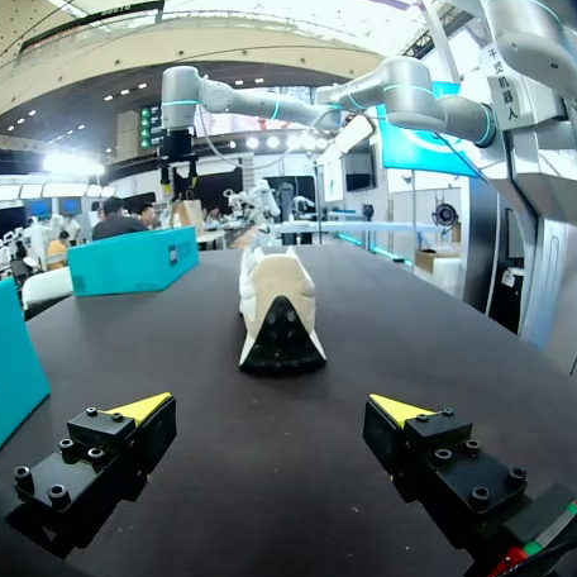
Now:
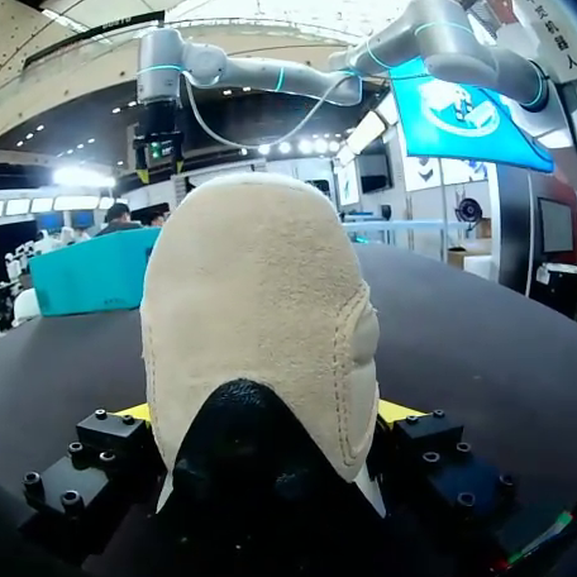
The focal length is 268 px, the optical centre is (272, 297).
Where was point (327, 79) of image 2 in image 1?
[314, 111]
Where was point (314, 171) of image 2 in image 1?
[300, 167]
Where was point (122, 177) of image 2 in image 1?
[110, 165]
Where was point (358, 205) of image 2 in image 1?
[342, 203]
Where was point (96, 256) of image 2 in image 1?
[132, 249]
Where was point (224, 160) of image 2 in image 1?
[213, 152]
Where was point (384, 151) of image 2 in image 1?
[370, 151]
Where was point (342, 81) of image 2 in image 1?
[326, 113]
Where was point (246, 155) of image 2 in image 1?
[234, 148]
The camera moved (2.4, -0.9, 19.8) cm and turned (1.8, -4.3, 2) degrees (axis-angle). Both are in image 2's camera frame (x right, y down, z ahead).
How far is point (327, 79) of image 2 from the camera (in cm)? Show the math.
In image 1: (314, 111)
Lens distortion: too large to triangulate
Depth by eye ≈ 53.2 cm
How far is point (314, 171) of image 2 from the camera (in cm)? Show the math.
In image 1: (300, 167)
Lens distortion: too large to triangulate
Depth by eye ≈ 584.7 cm
